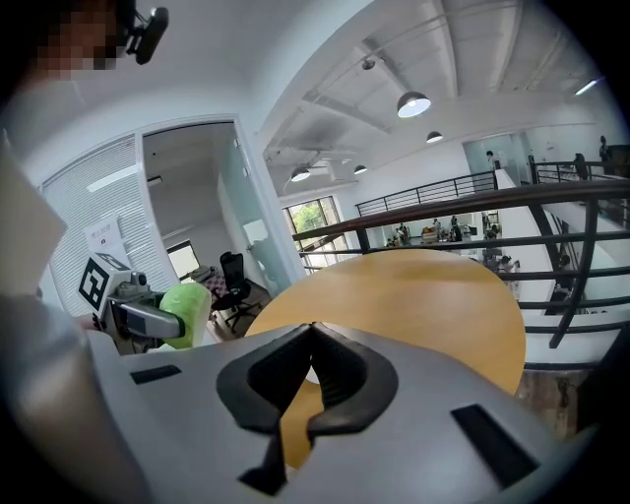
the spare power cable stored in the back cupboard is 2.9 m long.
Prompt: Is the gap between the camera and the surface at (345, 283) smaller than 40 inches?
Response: Yes

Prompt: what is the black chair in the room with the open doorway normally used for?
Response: sitting on

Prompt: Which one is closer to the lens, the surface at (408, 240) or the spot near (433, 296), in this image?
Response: spot near (433, 296)

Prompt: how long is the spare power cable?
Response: the spare power cable is 2.9 m long.

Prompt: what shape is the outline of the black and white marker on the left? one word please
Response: square

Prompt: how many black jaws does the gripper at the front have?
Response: the gripper has two black jaws.

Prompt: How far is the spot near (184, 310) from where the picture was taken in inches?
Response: 5.3

